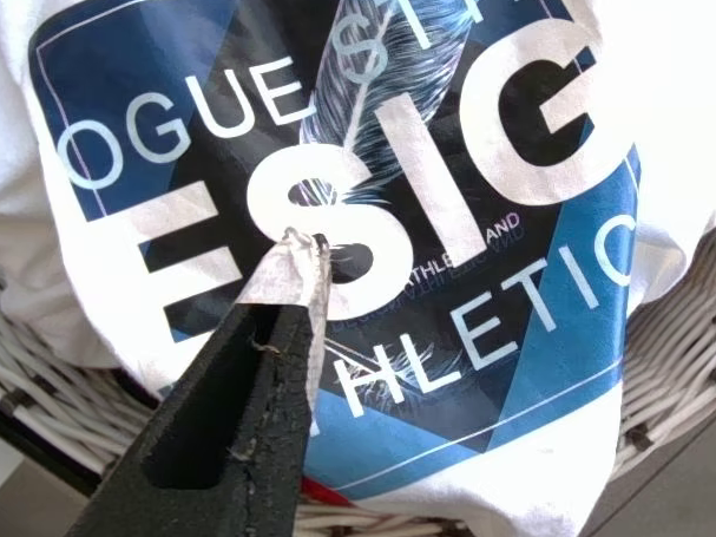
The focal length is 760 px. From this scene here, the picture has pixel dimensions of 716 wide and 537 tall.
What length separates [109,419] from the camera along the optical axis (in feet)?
1.017

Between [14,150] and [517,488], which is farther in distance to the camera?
[14,150]

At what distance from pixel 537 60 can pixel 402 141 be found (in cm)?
3.8

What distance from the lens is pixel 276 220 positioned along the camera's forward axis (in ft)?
0.659

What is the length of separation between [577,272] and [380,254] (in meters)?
0.050

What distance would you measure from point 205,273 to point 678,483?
0.570 meters

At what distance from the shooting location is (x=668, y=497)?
2.106 ft

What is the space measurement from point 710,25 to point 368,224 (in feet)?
0.342

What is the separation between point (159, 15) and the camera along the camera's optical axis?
0.193 meters

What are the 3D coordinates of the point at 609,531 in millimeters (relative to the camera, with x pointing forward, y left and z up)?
(649, -219, -230)

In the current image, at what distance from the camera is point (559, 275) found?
0.609ft

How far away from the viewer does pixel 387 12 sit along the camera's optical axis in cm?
18.9

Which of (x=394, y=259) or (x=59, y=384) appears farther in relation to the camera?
(x=59, y=384)

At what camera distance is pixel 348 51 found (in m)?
0.193

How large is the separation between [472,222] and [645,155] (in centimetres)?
4.7

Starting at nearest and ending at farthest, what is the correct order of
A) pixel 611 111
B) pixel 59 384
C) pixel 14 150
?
1. pixel 611 111
2. pixel 14 150
3. pixel 59 384

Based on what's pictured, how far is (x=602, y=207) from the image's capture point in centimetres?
18.2

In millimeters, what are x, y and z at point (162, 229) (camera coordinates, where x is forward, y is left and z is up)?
(204, 48, 10)

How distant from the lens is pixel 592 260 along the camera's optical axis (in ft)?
0.600

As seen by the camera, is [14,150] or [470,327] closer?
[470,327]

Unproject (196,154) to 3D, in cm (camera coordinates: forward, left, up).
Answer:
(19.9, 3.8, 2.8)

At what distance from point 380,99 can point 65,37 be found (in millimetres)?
75

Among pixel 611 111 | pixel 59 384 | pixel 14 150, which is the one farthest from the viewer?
pixel 59 384
